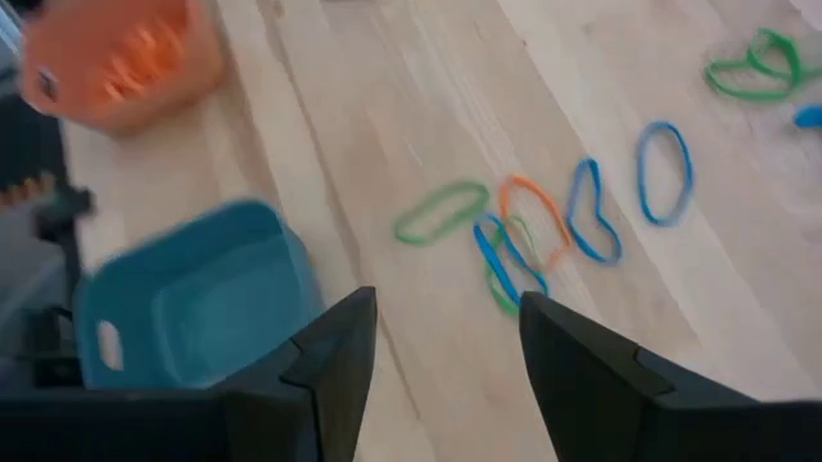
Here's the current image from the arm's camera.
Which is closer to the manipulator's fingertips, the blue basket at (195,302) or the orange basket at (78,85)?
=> the blue basket
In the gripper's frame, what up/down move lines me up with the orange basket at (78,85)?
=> 0.051 m up
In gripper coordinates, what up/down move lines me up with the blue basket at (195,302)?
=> 0.111 m down
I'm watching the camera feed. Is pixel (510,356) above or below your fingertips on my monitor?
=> below
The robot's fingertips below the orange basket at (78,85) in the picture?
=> yes
